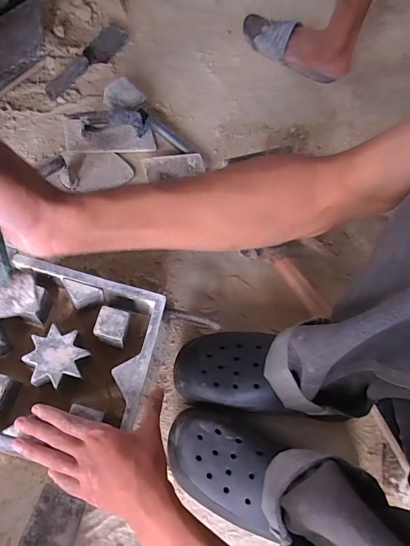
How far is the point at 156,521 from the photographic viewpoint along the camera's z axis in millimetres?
305

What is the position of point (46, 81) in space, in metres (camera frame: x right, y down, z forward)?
(-0.355, -0.417, 0.740)

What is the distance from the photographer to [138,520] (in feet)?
1.025

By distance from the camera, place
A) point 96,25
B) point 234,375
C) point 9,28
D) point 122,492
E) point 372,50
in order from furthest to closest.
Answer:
point 372,50
point 96,25
point 9,28
point 234,375
point 122,492

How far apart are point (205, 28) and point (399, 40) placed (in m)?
0.563

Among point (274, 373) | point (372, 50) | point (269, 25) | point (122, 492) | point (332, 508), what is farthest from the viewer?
point (372, 50)

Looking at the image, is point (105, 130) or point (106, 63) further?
point (106, 63)

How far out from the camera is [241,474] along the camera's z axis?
463mm

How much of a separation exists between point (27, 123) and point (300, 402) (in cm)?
70.0

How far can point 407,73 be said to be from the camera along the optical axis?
107.2cm

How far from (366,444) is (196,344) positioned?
11.61 inches

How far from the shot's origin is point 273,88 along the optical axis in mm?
938

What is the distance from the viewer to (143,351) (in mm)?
440

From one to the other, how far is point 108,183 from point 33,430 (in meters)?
0.467

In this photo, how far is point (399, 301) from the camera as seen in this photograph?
231 mm

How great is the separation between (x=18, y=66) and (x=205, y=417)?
2.577 feet

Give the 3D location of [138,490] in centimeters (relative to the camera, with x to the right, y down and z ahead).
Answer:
(-6.5, 19.9, 32.0)

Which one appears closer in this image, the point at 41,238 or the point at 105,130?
the point at 41,238

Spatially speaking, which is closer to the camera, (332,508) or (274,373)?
(332,508)

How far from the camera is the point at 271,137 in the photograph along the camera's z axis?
87.5cm

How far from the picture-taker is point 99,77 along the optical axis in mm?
775

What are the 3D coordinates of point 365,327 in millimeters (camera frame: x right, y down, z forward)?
(100, 37, 264)

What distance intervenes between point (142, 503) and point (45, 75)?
830 millimetres
